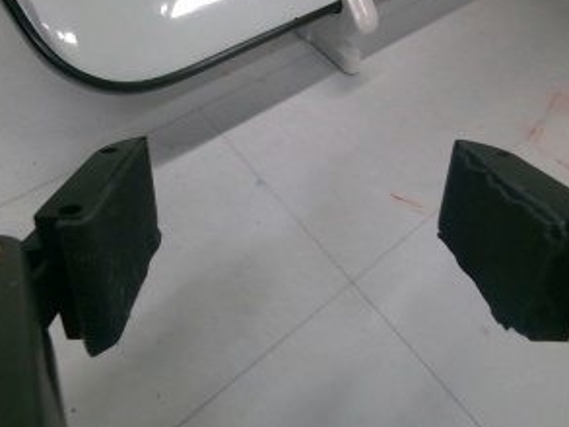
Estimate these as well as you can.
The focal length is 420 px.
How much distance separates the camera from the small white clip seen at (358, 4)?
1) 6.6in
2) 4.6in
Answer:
1) 6.6in
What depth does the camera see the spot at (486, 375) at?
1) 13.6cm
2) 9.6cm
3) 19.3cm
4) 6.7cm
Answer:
1) 13.6cm
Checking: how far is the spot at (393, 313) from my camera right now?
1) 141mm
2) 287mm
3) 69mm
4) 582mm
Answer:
1) 141mm
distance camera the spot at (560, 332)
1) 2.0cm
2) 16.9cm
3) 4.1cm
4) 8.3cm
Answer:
4) 8.3cm
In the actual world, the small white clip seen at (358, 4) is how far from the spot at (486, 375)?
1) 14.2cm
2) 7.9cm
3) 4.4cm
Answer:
1) 14.2cm
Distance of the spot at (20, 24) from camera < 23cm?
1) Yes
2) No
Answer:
1) Yes
